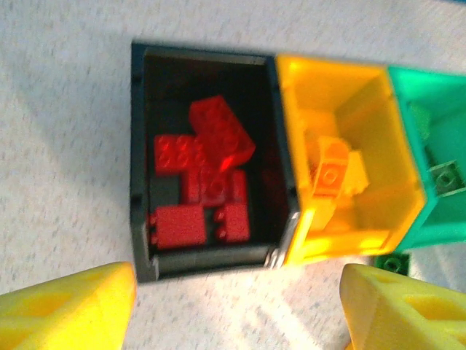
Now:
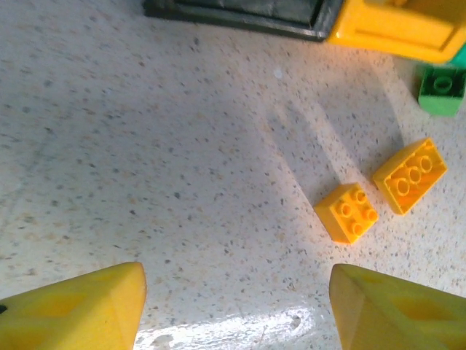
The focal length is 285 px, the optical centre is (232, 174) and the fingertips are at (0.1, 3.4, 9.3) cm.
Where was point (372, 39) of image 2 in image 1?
[319, 256]
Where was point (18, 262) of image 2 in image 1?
out of view
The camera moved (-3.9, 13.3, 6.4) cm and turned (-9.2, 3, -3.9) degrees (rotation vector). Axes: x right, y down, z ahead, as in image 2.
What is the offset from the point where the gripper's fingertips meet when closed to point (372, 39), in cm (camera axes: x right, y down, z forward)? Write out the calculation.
In image 1: (319, 256)
Lens distortion: small
With the camera's turn undone = (319, 256) rotated by (9.2, -3, 3.9) degrees = (296, 212)
Parallax in y = 212 - 39 = 173 px
Pixels from centre = 212 - 174 = 38 px
Depth = (focal length * move down - pixels from centre * move ahead) / parallax = (285 * 13.3 - 38 * 6.4) / 173 = (3790.5 - 243.2) / 173 = 3547.3 / 173 = 20.5 cm
Right of the camera ≈ 10.2 cm
Down from the camera ≈ -9.9 cm
Offset = (right, down, depth) - fingertips = (10.2, -9.9, 20.5) - (0.1, 3.4, 9.3) = (10.1, -13.3, 11.2) cm
Between the fingers? no
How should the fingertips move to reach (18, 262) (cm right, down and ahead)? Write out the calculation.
In image 1: out of view, so can't triangulate
Depth by eye ≈ 14.6 cm
Right of the camera ≈ -11.2 cm
Down from the camera ≈ 4.6 cm
Offset = (right, down, depth) - fingertips = (-11.2, 4.6, 14.6) - (0.1, 3.4, 9.3) = (-11.3, 1.2, 5.3) cm
Between the fingers? no
